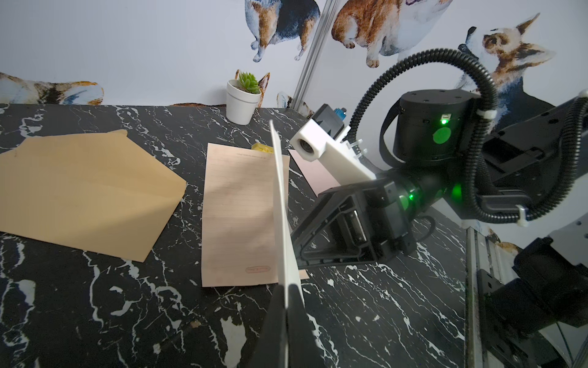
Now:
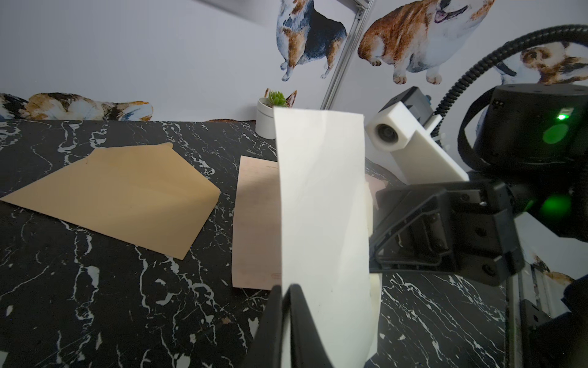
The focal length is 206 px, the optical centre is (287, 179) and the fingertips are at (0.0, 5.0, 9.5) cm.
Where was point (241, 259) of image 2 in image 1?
[211, 256]
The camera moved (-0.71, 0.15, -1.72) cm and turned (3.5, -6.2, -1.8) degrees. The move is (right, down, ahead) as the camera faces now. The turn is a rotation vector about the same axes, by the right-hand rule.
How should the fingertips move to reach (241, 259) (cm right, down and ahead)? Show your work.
In image 1: (211, 256)
Lens distortion: small, but non-square pixels can throw off triangulation
Depth ≈ 27.7 cm
Right of the camera ≈ -6.3 cm
Down from the camera ≈ 10.1 cm
From the fingertips = (right, down, depth) − fingertips = (-6.3, 10.1, 27.7) − (0.0, 5.0, 9.5) = (-6.3, 5.1, 18.2) cm
If I closed now, would that point be between the fingertips? no
